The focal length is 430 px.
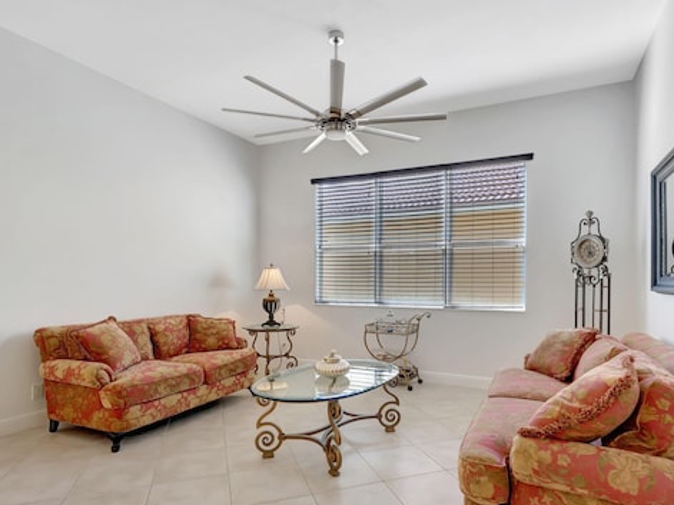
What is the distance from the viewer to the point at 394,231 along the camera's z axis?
4.95 m

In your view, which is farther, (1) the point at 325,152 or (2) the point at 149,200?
(1) the point at 325,152

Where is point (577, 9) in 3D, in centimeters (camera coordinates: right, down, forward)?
(158, -159, 283)

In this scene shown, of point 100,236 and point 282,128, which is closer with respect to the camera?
point 100,236

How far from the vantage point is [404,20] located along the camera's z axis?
3.00m

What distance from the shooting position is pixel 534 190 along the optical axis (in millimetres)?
4168

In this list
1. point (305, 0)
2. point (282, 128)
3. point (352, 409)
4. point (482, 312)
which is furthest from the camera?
point (282, 128)

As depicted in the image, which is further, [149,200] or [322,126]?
[149,200]

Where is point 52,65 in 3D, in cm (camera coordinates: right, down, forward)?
(-225, -148, 360)

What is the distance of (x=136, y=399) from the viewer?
119 inches

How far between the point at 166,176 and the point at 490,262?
3.44 m

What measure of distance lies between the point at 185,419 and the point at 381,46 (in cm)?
337

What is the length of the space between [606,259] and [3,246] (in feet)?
15.4

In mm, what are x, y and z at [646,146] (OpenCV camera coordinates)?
(2442, -830, 3336)

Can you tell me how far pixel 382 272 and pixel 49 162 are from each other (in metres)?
3.31

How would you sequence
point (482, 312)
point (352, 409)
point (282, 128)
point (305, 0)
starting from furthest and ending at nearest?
point (282, 128) > point (482, 312) > point (352, 409) > point (305, 0)

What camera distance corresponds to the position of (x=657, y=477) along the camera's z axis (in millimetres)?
1337

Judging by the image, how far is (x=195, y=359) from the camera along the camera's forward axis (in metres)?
3.76

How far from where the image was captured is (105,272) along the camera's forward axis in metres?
3.91

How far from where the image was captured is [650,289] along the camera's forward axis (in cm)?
314

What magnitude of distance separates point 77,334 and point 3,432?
0.89m

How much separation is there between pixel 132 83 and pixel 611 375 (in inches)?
172

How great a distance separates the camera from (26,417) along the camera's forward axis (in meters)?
3.34
